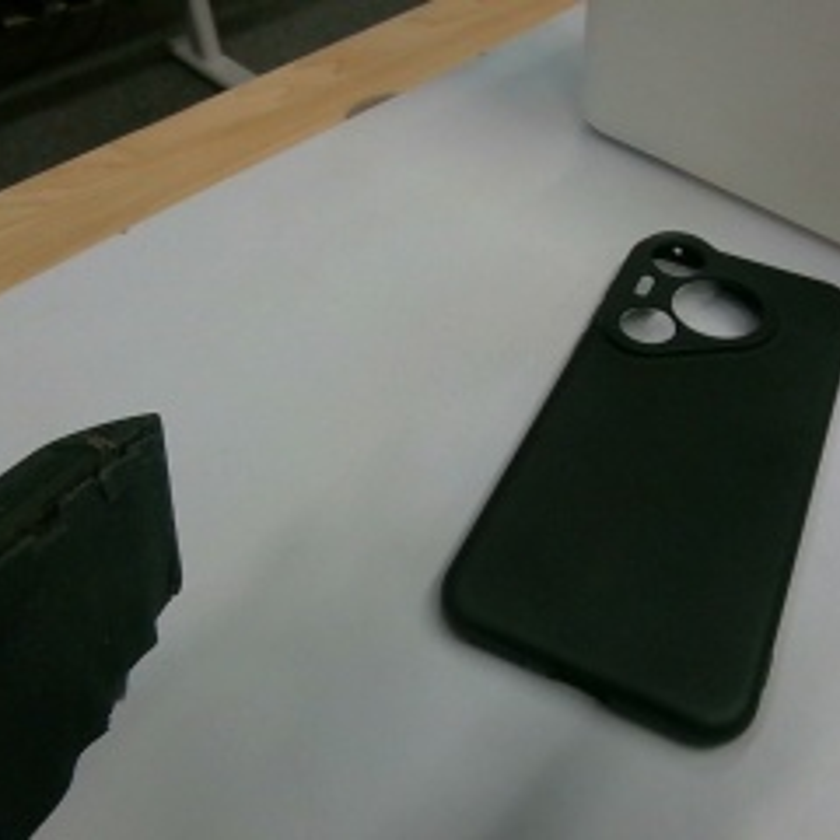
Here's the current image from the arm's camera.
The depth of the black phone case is 18.5 cm.
